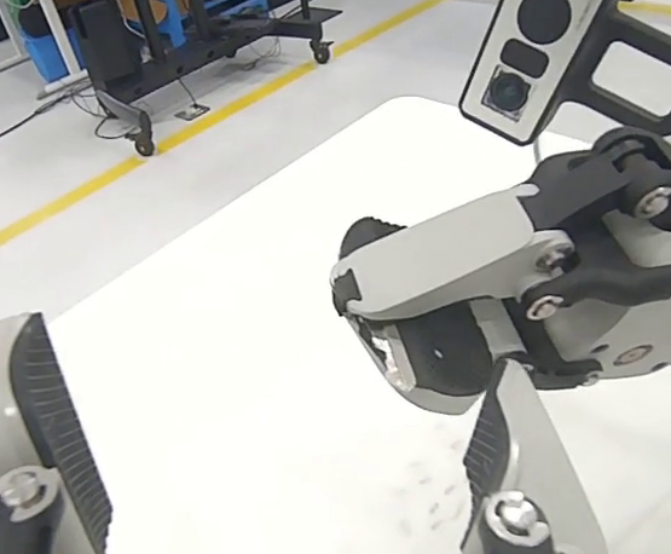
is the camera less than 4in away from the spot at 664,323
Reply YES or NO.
NO.

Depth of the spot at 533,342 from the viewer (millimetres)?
172mm.

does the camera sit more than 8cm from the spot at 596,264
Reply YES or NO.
YES.

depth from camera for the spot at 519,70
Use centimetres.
22.9cm.

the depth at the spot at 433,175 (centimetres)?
58.9cm.

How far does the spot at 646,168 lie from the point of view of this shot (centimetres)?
14.4cm.

